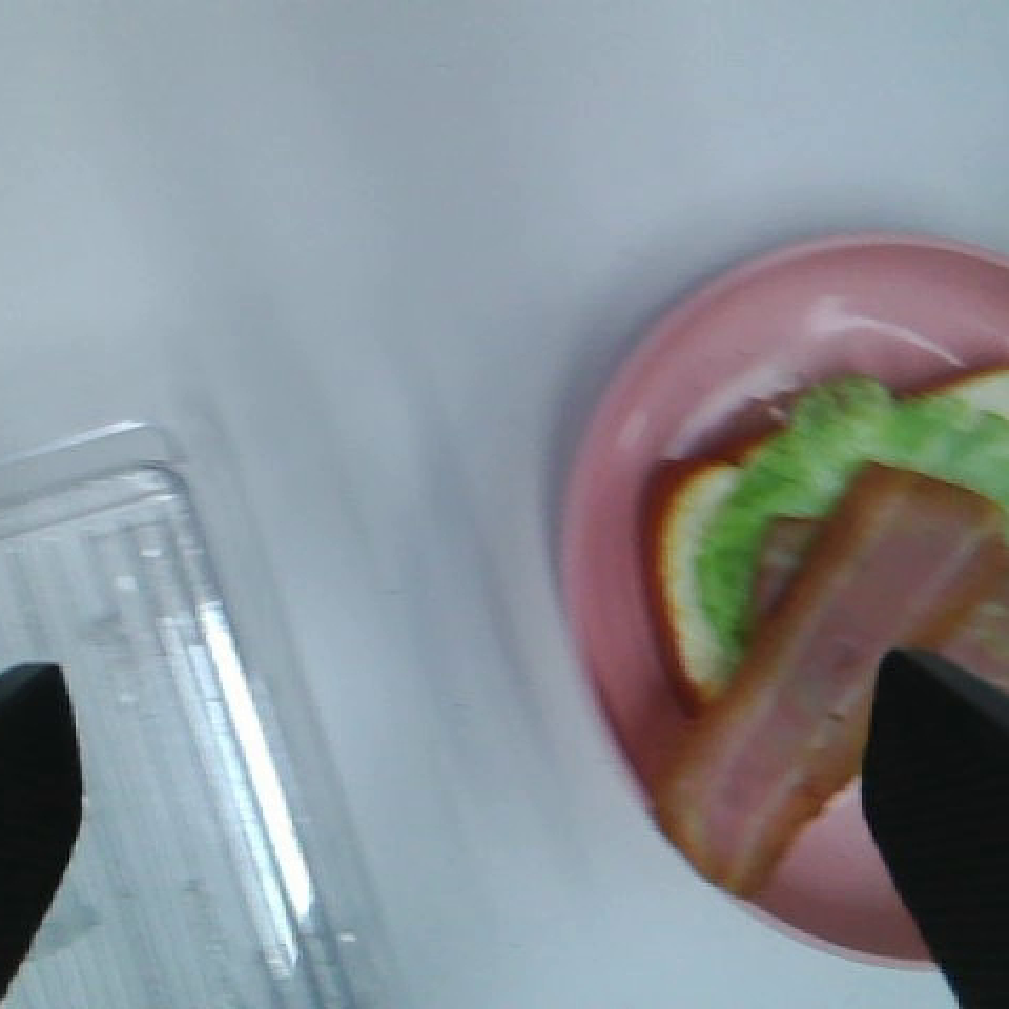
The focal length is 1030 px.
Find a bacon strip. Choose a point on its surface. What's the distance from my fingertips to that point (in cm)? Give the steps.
Where the fingertips would meet: at (470, 731), depth: about 12.1 cm
Bacon strip: at (776, 747), depth: about 29.4 cm
Ahead = object depth - fingertip depth = 29.4 - 12.1 = 17.3 cm
Right of the fingertips: about 8.6 cm
Down from the fingertips: about 5.0 cm
Distance = sqrt(ahead^2 + right^2 + down^2) = sqrt(17.3^2 + 8.6^2 + 5.0^2) = 20.0 cm
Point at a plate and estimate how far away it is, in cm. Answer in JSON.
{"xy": [907, 310], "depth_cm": 32.1}
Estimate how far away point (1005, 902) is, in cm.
9.5
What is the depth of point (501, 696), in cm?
32.1
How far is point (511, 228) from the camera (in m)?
0.32
